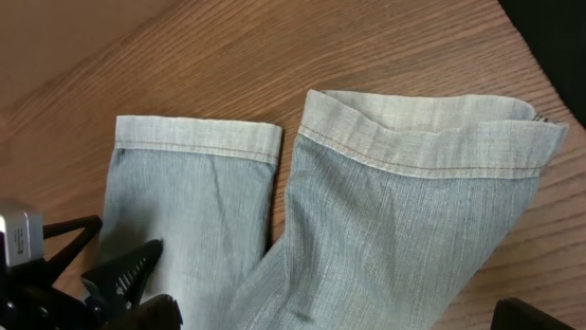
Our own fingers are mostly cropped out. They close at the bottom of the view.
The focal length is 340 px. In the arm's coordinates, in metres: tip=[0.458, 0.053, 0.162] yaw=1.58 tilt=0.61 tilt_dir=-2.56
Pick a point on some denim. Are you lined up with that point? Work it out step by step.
Denim: at (417, 168)
Where the gripper would land if lowered straight down: (416, 253)
Error right in the image ≈ 0.002 m
Error up in the image ≈ 0.062 m
Image right, in the arm's axes = (cos(yaw), sin(yaw)) = (cos(1.58), sin(1.58)) = (-0.009, 1.000)
Image up, in the arm's axes = (-sin(yaw), cos(yaw)) = (-1.000, -0.009)
Move = error right · image right + error up · image up = 0.002 · (-0.009, 1.000) + 0.062 · (-1.000, -0.009) = (-0.062, 0.001) m
Goal = tip + move = (0.458, 0.053) + (-0.062, 0.001) = (0.396, 0.054) m
Length of the move = √((-0.062)² + 0.001²) = 0.062 m
Lined up (within 0.02 m)? 0.062 ≥ 0.02, so no
